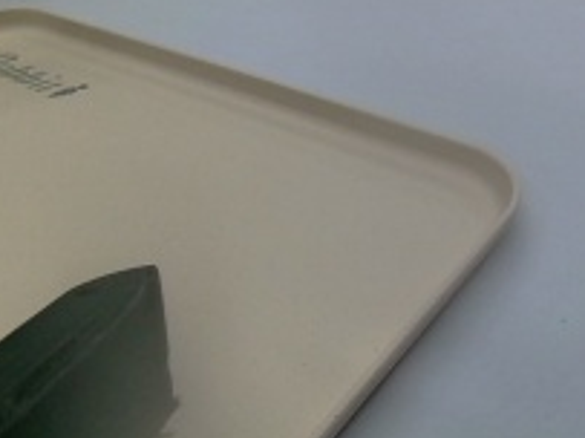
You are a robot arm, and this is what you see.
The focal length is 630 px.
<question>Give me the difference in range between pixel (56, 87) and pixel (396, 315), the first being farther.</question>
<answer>0.163 m.</answer>
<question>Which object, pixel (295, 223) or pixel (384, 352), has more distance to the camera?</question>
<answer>Pixel (295, 223).</answer>
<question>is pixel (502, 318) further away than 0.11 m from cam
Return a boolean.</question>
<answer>True</answer>
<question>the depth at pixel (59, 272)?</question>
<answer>0.242 m.</answer>
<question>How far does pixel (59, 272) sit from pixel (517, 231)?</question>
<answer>0.169 m.</answer>
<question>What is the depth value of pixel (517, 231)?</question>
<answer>0.226 m.</answer>
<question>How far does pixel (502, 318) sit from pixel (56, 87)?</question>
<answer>0.275 m.</answer>
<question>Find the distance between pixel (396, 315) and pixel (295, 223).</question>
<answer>0.062 m.</answer>
